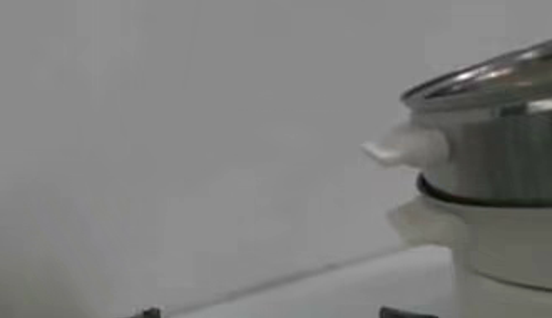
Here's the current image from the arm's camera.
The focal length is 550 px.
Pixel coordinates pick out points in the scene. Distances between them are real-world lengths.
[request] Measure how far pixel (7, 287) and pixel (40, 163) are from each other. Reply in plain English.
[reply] Going straight from pixel (7, 287) to pixel (40, 163) covers 18.3 cm.
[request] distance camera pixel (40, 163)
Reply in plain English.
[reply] The photo places pixel (40, 163) at a depth of 71.0 cm.
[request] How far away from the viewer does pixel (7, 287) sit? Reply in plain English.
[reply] From the viewpoint of this photo, pixel (7, 287) is 72.9 cm away.
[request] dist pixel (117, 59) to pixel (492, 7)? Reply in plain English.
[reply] distance from pixel (117, 59) to pixel (492, 7) is roughly 47.5 cm
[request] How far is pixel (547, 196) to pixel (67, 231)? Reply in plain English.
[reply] From pixel (547, 196) to pixel (67, 231) it is 59.9 cm.
